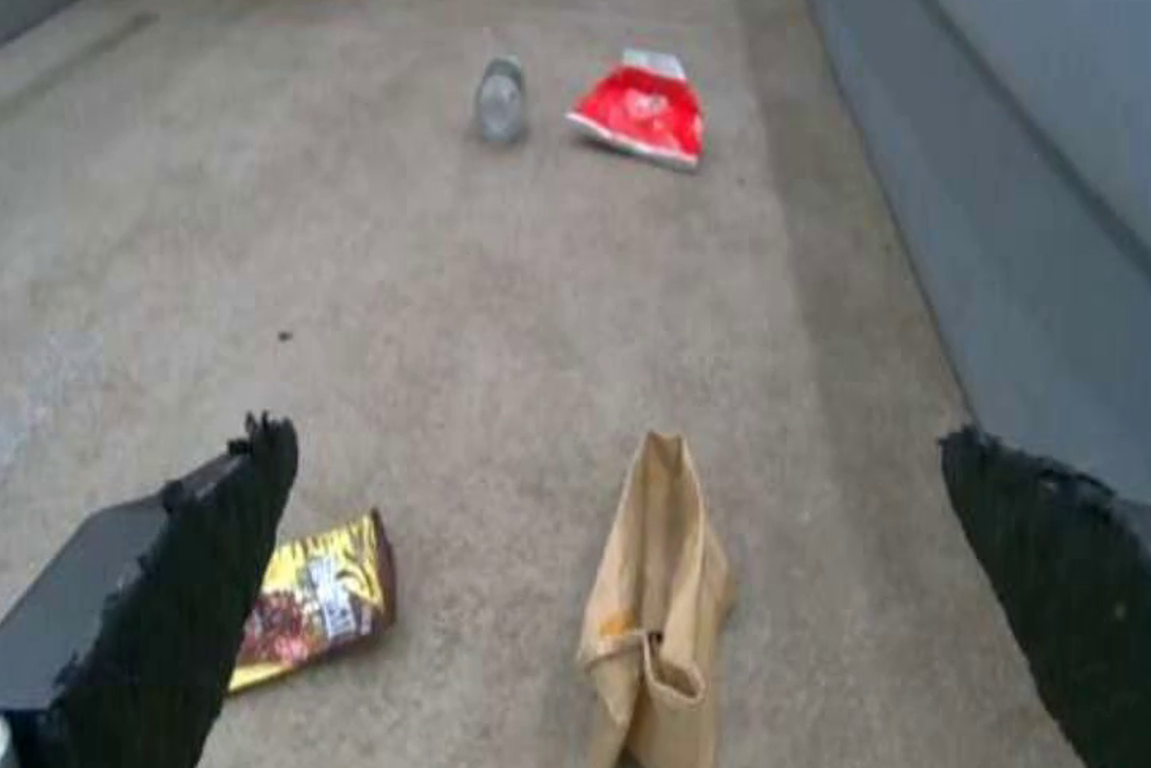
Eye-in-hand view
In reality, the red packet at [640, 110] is 5.5 inches wide.
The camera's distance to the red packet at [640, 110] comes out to 36.7 inches.
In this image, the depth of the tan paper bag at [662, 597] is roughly 17.7 inches.
